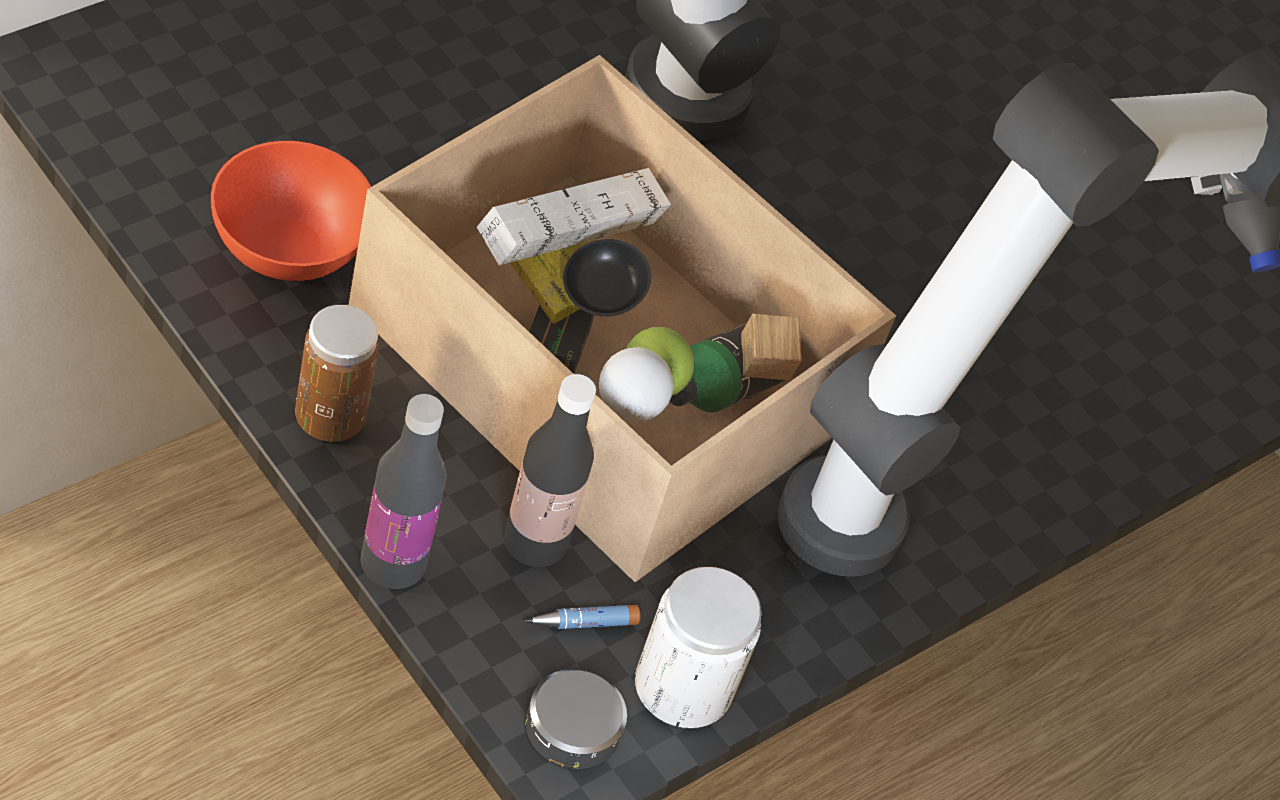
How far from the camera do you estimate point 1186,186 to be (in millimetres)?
2917

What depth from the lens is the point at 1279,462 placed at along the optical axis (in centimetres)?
385.1

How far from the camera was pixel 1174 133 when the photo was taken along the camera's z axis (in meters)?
2.240

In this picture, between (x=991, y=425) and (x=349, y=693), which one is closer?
(x=991, y=425)

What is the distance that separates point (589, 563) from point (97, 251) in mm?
912

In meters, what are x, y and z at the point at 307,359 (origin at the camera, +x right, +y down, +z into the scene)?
(-0.298, -0.036, 2.426)

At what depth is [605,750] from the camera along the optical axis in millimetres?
2326

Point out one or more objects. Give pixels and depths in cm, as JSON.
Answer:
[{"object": "cube", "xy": [771, 346], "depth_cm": 250.3}, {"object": "ball", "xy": [636, 384], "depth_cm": 239.2}]

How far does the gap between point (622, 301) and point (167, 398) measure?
1.062 meters

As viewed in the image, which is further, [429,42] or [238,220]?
[429,42]

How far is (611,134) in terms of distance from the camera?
8.752 ft

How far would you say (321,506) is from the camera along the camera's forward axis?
8.059 feet

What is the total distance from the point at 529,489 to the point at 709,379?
0.234 metres

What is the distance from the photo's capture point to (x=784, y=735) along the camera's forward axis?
342.0cm

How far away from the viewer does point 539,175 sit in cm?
269.9

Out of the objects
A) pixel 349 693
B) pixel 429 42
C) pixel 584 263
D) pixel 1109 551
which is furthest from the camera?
pixel 1109 551

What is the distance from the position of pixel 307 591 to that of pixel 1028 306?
1.096 meters

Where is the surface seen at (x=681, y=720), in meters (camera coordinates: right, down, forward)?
(0.036, 0.281, 2.372)
